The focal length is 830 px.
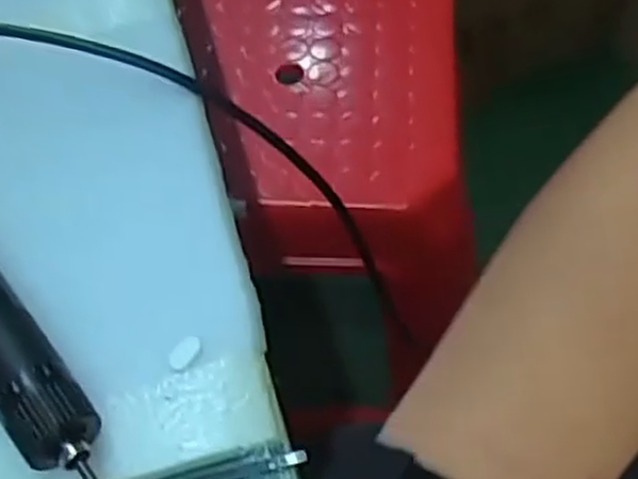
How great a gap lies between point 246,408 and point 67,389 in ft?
0.25

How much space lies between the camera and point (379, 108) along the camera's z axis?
76.6 centimetres

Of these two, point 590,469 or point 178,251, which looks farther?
point 178,251

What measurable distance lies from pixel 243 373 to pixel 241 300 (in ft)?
0.12

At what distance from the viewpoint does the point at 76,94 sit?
0.45m

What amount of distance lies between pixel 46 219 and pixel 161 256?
0.07 m

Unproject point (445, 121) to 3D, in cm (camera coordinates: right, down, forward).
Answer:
(11.6, -10.8, 77.0)

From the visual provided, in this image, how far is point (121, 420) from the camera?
1.173 ft

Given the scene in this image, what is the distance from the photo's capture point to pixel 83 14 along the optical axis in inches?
20.82

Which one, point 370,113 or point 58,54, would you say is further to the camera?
point 370,113

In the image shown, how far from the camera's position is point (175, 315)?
39.2 cm

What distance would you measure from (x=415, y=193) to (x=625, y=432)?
48.3 centimetres

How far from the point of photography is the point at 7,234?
420 mm

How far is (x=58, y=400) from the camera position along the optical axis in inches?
13.17

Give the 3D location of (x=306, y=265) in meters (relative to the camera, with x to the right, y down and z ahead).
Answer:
(-0.011, 0.022, 0.725)

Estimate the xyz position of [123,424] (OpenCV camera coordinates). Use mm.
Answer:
(-85, 80, 357)

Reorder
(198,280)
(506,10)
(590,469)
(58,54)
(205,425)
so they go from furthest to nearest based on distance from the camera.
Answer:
(506,10)
(58,54)
(198,280)
(205,425)
(590,469)

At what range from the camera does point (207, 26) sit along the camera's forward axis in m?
0.82

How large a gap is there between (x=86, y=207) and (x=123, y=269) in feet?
0.14

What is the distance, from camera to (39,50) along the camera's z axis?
1.469ft

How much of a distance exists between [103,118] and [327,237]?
29.9cm

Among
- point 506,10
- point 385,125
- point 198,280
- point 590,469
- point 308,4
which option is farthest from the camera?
point 506,10
